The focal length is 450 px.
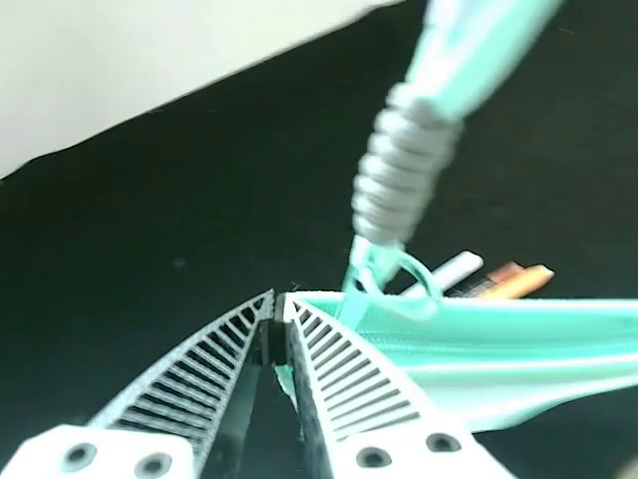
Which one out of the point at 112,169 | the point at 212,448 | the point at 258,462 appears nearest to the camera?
the point at 212,448

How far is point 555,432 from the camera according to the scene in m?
0.299

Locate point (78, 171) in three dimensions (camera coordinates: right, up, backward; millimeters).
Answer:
(-213, 58, -423)

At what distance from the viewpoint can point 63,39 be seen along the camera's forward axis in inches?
17.04

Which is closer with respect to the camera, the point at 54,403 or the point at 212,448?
the point at 212,448

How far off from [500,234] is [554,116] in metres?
0.137

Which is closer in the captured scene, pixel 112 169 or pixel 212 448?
pixel 212 448

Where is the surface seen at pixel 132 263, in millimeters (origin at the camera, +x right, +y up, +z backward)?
(-146, -25, -376)

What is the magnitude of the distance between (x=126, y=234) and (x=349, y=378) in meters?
0.337

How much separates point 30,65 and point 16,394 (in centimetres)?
30.2

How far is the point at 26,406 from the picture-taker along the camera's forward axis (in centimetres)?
33.0

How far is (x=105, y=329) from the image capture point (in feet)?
1.156

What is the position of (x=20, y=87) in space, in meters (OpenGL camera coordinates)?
(-0.281, 0.143, -0.444)

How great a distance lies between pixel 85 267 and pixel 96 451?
1.122ft

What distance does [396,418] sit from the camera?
8.5 centimetres

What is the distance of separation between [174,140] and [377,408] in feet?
1.280

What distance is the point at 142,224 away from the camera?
39.3 centimetres

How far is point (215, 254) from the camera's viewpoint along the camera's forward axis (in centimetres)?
37.4

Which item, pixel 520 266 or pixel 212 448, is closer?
pixel 212 448

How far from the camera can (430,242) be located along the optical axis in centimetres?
36.3

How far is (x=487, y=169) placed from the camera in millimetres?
391

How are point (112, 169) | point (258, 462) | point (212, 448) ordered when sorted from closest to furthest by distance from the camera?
point (212, 448), point (258, 462), point (112, 169)

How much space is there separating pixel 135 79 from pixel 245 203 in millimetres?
193
